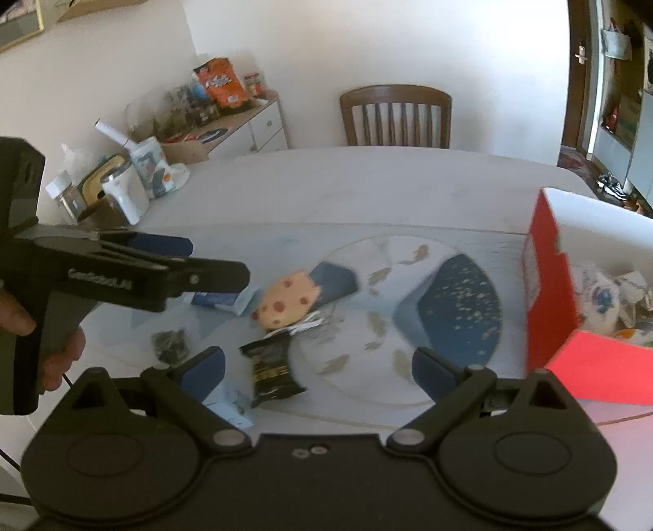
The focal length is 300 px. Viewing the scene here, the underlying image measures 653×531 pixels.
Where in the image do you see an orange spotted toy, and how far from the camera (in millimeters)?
[286, 304], 316 millimeters

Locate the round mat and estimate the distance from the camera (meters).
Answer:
(388, 327), 0.326 meters

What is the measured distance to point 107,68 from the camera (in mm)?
632

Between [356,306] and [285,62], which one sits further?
[285,62]

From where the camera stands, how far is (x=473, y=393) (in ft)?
0.236

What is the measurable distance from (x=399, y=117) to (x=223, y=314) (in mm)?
1143

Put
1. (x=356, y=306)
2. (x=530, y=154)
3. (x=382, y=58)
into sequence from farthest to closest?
(x=530, y=154) → (x=382, y=58) → (x=356, y=306)

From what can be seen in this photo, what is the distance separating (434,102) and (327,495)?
1.272 meters

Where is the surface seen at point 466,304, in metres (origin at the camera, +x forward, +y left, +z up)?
(0.326, -0.171, -0.028)

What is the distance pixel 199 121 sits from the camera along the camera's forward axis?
3.428ft

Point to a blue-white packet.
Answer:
(223,300)

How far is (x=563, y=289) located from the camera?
0.198m

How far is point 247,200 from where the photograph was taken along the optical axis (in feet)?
1.891

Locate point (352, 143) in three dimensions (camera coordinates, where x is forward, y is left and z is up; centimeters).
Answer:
(122.6, -14.0, 59.1)

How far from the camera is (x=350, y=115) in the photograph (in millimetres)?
1124

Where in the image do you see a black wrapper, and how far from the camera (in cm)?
(272,370), 27.8 cm

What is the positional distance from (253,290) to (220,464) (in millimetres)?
346

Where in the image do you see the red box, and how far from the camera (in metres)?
[547, 282], 0.243 metres

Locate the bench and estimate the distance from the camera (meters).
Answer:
(367, 184), 0.539 meters

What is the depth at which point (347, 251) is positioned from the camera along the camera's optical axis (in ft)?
1.384

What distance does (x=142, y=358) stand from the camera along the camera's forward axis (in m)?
0.349

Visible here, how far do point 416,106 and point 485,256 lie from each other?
977 mm
